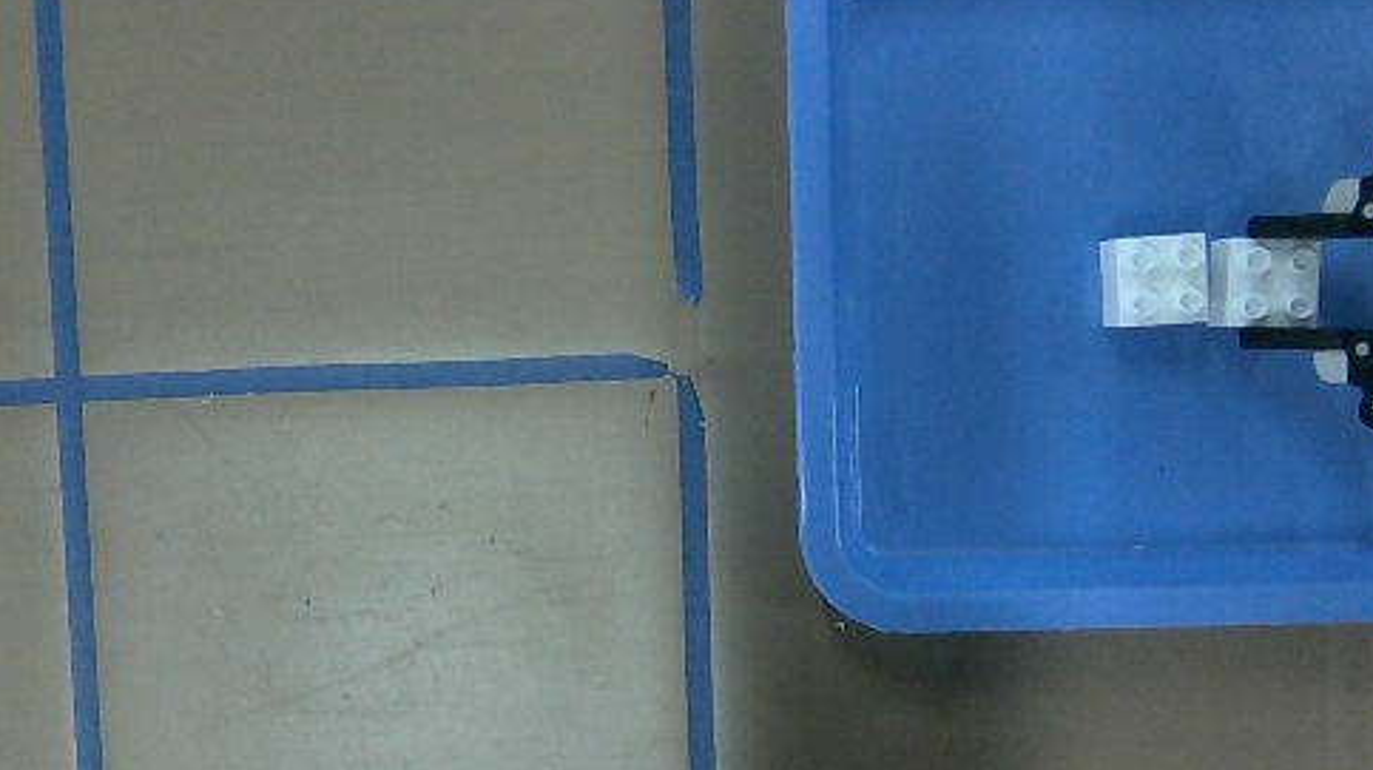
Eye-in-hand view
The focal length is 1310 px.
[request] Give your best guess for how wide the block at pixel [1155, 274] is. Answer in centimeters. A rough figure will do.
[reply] Roughly 4cm.
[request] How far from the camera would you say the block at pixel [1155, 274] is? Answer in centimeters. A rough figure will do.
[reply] Roughly 47cm.
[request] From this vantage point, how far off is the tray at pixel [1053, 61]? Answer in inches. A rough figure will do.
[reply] Roughly 19in.
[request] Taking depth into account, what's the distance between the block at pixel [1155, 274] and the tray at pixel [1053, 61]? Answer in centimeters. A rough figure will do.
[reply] Roughly 9cm.
